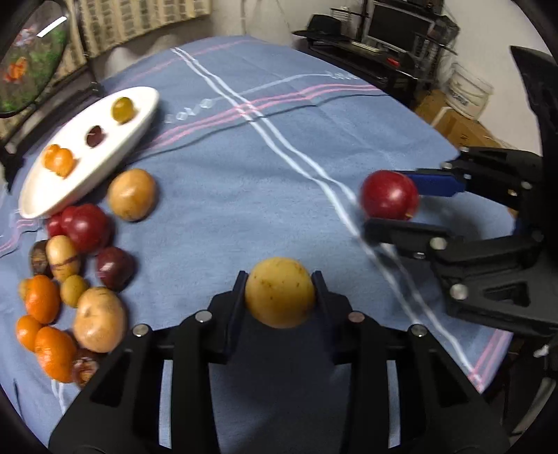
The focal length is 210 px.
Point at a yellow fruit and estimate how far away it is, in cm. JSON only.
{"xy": [279, 292], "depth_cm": 9.3}
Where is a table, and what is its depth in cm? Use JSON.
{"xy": [243, 182], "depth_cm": 16.6}
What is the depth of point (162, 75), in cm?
30.2
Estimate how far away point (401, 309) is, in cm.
11.6
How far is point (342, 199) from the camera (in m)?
0.16
